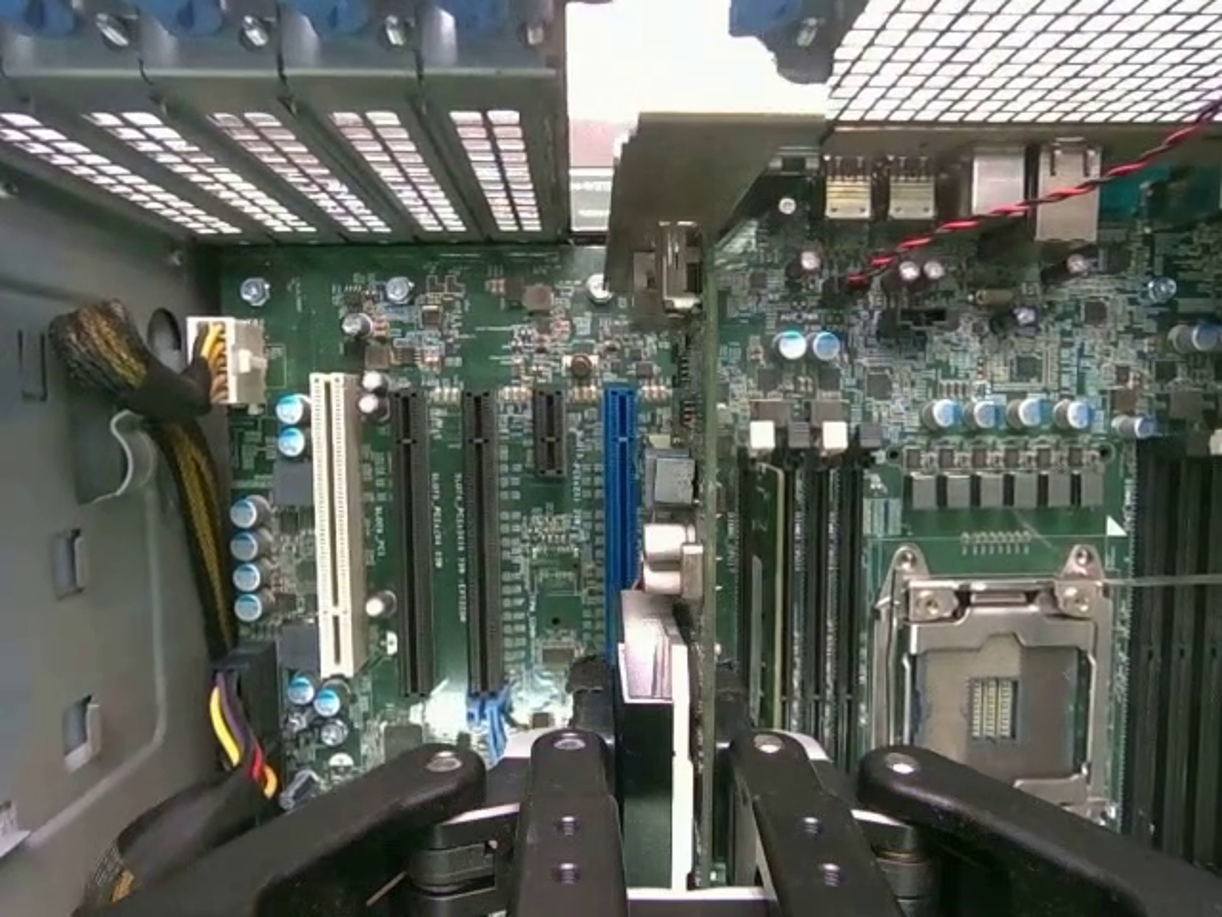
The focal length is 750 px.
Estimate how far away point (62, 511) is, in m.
0.161
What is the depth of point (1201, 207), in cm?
20.9
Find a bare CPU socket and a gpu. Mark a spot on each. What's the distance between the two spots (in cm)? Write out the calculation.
Bare CPU socket: pixel (993, 690), depth ≈ 23.0 cm
Gpu: pixel (655, 765), depth ≈ 12.2 cm
Difference in the image plane ≈ 11.3 cm
Depth difference = 23.0 - 12.2 = 10.8 cm
Straight-line distance = sqrt(difference in the image plane^2 + depth difference^2) = sqrt(11.3^2 + 10.8^2) = 15.6 cm
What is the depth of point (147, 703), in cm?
19.2
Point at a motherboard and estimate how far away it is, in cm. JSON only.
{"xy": [993, 383], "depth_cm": 22.6}
